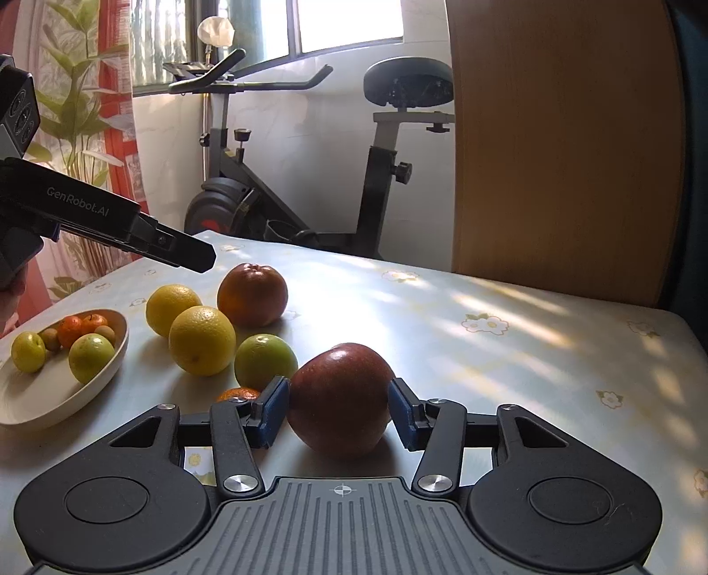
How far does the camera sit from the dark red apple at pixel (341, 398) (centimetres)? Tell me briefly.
Somewhere near 13.4 cm.
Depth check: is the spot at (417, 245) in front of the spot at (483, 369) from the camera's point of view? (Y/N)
N
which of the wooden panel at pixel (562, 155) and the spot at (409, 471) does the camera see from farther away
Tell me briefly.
Probably the wooden panel at pixel (562, 155).
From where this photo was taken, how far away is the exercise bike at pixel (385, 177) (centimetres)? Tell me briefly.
I'd estimate 75.0 cm.
